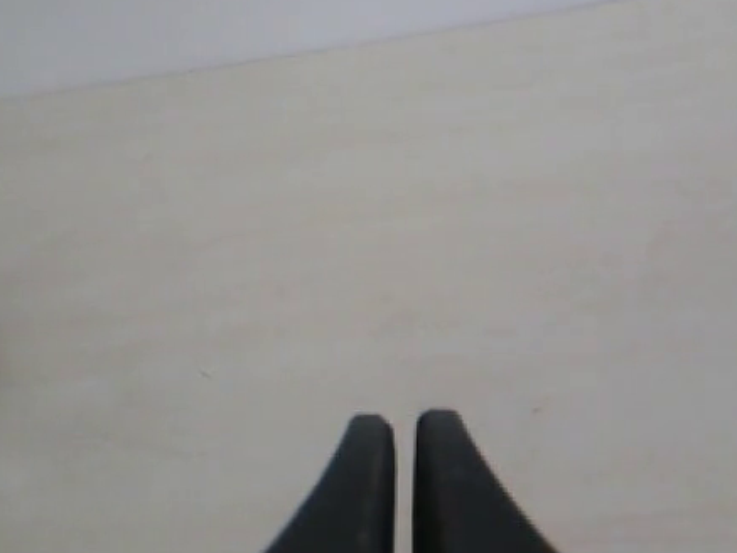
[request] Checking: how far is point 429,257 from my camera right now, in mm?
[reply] 423
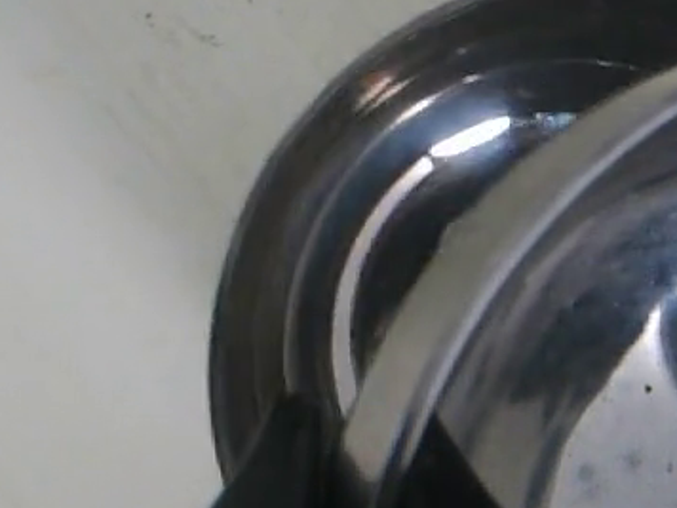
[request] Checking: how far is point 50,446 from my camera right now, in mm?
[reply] 220
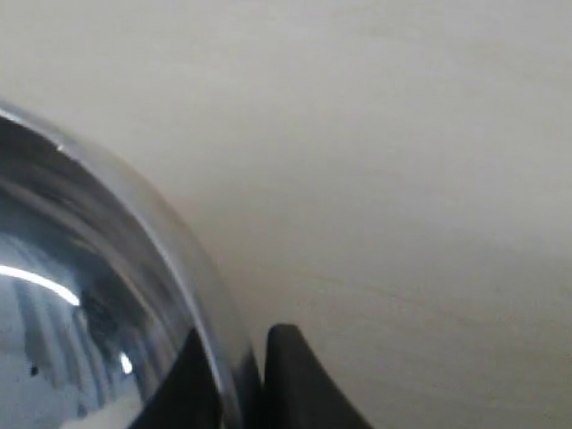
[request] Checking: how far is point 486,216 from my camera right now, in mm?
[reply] 155
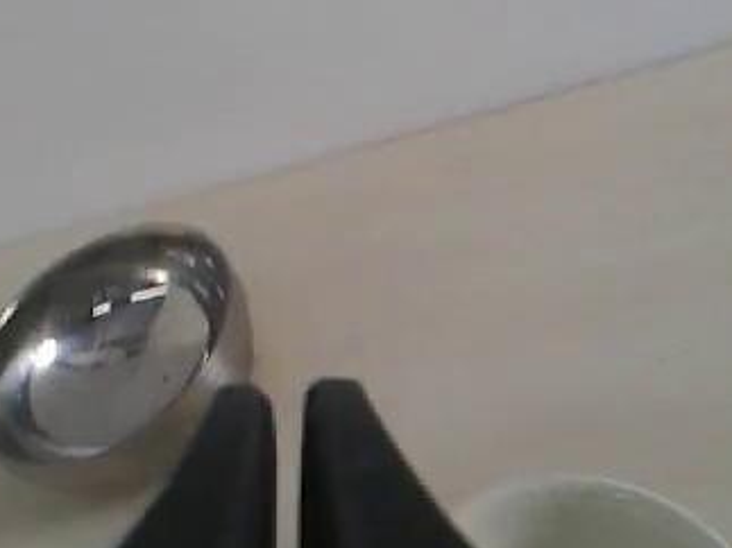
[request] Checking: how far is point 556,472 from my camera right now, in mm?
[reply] 461
